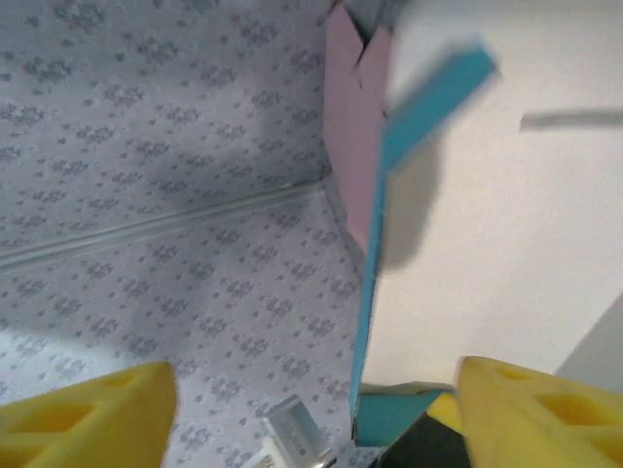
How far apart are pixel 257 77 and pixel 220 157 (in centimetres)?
18.3

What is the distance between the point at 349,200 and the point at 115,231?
0.523 metres

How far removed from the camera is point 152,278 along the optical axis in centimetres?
75.2

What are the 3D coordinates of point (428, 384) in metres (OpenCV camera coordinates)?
(0.070, 0.091, 0.229)

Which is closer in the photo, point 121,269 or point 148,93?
point 148,93

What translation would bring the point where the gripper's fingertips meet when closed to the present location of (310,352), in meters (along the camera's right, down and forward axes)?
(-0.006, 0.182, 0.608)

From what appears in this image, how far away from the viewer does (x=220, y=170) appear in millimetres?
721

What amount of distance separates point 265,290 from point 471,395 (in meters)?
0.677

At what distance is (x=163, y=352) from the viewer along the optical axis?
2.273ft

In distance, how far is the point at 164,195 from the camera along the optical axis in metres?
0.740

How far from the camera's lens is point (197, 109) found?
1.894ft

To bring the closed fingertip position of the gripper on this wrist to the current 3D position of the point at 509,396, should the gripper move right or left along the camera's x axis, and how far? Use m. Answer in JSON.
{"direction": "right", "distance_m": 0.036}

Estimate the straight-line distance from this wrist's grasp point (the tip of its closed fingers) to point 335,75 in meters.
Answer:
0.462

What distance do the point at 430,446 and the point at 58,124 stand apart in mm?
592

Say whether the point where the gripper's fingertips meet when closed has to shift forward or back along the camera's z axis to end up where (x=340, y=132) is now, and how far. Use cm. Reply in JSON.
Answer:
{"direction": "forward", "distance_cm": 41.3}

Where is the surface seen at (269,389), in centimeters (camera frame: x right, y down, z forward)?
(-7.7, 27.4, 67.2)

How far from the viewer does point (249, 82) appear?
560 millimetres

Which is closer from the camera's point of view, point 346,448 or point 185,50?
point 185,50

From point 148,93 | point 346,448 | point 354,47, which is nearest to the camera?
point 354,47

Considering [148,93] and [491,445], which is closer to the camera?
[491,445]

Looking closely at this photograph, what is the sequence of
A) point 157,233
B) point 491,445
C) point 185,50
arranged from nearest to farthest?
point 491,445, point 185,50, point 157,233

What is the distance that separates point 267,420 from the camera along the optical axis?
20.9 cm

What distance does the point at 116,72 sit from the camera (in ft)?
1.590

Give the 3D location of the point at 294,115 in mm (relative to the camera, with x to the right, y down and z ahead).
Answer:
(-32, -203, 651)

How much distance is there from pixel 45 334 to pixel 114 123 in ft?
1.419

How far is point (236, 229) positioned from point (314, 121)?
0.925ft

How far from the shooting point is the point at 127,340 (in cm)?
70.0
